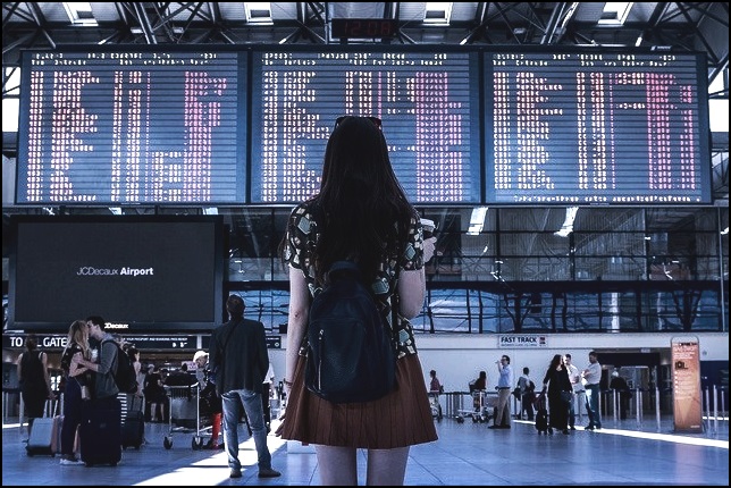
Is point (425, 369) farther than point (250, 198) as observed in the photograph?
Yes

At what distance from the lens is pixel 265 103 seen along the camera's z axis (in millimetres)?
10383

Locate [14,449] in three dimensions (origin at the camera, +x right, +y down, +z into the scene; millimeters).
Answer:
(-4565, 2677, 12977)

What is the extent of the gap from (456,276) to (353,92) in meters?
25.3

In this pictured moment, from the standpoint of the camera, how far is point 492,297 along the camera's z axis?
115 ft

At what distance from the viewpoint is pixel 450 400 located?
31.4 meters

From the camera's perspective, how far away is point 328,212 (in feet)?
8.67

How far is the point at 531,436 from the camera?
17297 mm

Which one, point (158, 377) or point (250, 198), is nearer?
point (250, 198)

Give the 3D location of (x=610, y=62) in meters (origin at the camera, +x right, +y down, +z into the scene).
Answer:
(2.57, -1.91, 10.51)

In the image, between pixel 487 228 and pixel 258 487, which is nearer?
pixel 258 487

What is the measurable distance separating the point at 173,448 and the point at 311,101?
19.3 feet

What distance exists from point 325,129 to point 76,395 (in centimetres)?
380

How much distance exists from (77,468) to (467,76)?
5661mm

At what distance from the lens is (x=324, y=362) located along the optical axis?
244cm

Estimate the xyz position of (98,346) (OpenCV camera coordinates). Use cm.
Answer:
(-274, 105, 1022)

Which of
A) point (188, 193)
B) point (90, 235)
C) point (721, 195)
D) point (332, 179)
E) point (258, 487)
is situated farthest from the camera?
point (721, 195)

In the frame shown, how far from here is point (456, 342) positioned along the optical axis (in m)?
33.2

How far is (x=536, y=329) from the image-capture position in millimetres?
34500

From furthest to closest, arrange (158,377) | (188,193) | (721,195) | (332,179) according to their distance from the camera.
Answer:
(721,195) → (158,377) → (188,193) → (332,179)

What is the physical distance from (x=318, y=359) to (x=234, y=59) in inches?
333

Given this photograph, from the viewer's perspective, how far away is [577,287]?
3528cm

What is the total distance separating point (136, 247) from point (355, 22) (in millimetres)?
4589
